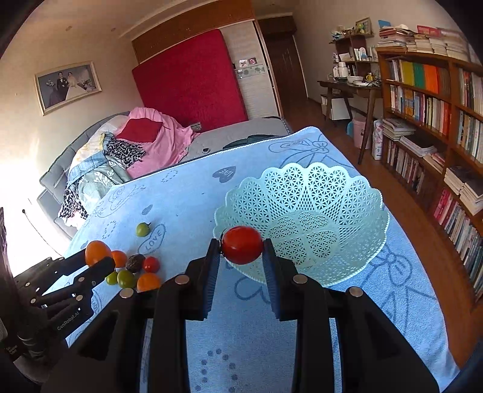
From the camera's view, a person staring at the dark wrinkled fruit at (135, 262) hears 'look at the round red tomato at (242, 243)'. Which way do they turn, left or right? Answer in JSON.
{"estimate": "right"}
Which side of the round red tomato at (242, 243) needs a block so the dark wrinkled fruit at (135, 262) can't slide sideways into it, right or left, from the camera's view? Answer in JSON.
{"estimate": "left"}
With only the camera's flash as light, would the round red tomato at (242, 243) receive less flash light than the dark wrinkled fruit at (135, 262)? Answer in JSON.
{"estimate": "no"}
Cutting a taut straight cable from the camera to each object, which object, the round red tomato at (242, 243) or the dark wrinkled fruit at (135, 262), gets the shorter cable? Answer in JSON.
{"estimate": "the round red tomato"}
If a hand at the photo's centre retreats from the lattice basket at (324, 219), does it go left or right? Answer in JSON.
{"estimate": "left"}
